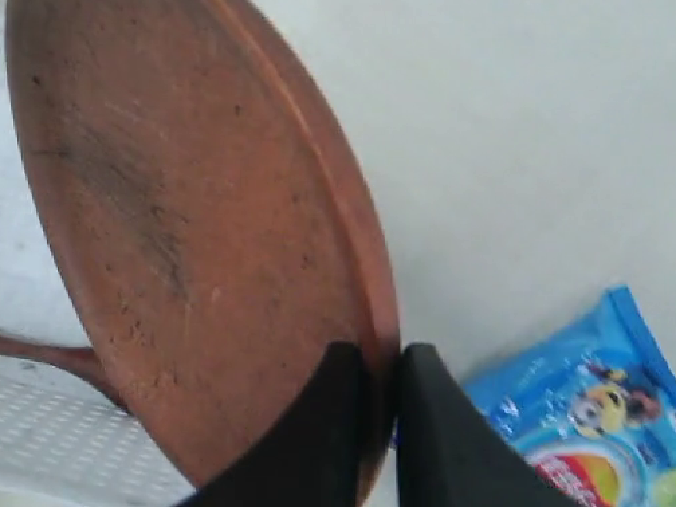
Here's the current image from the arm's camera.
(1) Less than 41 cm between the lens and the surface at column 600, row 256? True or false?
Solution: True
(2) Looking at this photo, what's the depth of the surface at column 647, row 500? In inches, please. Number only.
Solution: 11.5
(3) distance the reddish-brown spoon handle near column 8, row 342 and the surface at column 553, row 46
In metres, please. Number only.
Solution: 0.288
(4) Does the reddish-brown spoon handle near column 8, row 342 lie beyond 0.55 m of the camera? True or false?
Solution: False
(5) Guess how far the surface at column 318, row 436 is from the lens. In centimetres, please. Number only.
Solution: 8.4
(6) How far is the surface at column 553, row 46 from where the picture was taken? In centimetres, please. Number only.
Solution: 31.5
